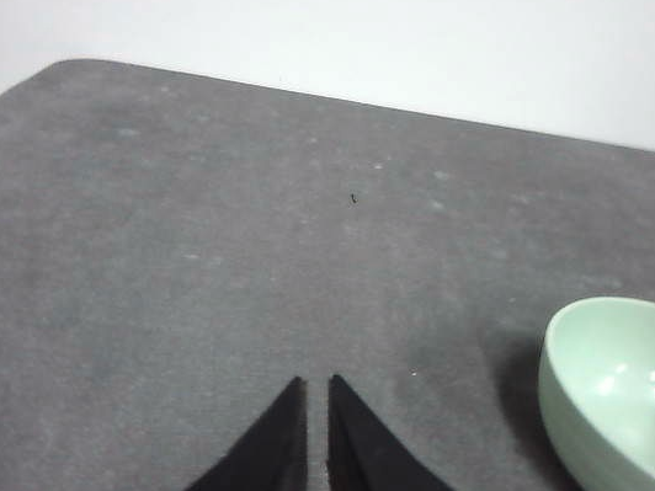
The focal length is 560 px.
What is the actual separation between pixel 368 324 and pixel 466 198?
232mm

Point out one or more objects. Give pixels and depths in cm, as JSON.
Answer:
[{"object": "green bowl", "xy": [628, 411], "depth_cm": 29.8}]

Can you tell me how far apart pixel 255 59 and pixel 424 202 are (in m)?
0.32

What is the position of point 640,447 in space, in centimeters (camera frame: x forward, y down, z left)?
(28.2, 10.1, -15.7)

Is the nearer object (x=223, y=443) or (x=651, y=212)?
(x=223, y=443)

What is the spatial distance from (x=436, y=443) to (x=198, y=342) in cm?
13.2

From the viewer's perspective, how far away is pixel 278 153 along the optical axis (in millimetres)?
537

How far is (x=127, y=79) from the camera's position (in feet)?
2.11

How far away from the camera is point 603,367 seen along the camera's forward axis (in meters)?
0.31

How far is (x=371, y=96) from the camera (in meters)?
0.71

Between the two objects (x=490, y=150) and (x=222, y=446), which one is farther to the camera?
(x=490, y=150)

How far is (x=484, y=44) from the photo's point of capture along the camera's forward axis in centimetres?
68.4

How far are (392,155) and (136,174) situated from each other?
0.857 feet

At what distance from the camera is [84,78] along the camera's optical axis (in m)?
0.62

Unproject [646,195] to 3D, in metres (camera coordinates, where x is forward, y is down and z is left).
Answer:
(0.614, -0.054, -0.344)

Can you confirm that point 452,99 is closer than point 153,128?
No

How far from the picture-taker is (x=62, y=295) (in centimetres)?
30.8

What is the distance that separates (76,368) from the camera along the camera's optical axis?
0.872 feet
